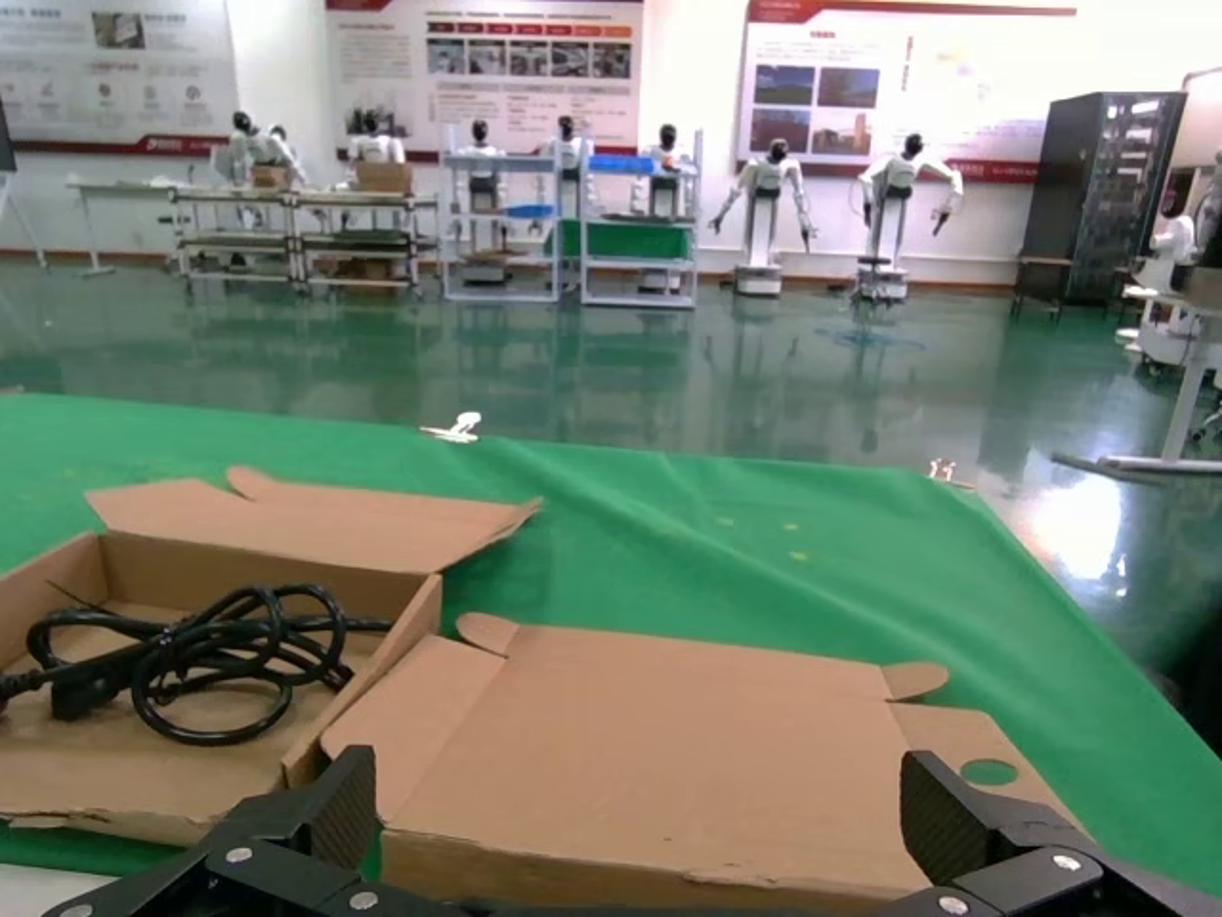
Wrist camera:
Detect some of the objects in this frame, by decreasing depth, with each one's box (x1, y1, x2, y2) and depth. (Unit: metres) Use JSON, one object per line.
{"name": "white metal rack", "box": [168, 185, 300, 290], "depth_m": 5.936}
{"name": "wall poster board", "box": [325, 0, 643, 159], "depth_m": 5.835}
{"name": "white metal rack", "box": [290, 191, 428, 290], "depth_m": 5.765}
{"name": "white humanoid robot", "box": [348, 113, 405, 187], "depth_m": 5.733}
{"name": "white humanoid robot", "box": [453, 120, 508, 285], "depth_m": 5.723}
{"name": "wall poster board", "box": [0, 0, 237, 157], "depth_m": 5.684}
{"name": "wall poster board", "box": [737, 0, 1077, 183], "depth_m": 5.660}
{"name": "white humanoid robot", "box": [710, 139, 815, 296], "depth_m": 5.603}
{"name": "brown cardboard box", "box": [355, 162, 412, 195], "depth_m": 5.596}
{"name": "brown cardboard box", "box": [252, 166, 288, 189], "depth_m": 5.574}
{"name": "white humanoid robot", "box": [630, 124, 695, 294], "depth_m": 5.512}
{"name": "white humanoid robot", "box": [853, 134, 964, 308], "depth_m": 5.449}
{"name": "white humanoid robot", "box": [537, 115, 596, 220], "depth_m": 5.414}
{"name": "black server cabinet", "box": [1023, 92, 1186, 302], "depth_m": 5.173}
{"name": "brown cardboard box", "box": [0, 468, 537, 844], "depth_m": 0.507}
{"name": "black power cable", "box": [0, 585, 391, 747], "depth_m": 0.398}
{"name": "brown cardboard box", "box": [323, 615, 1056, 913], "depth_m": 0.356}

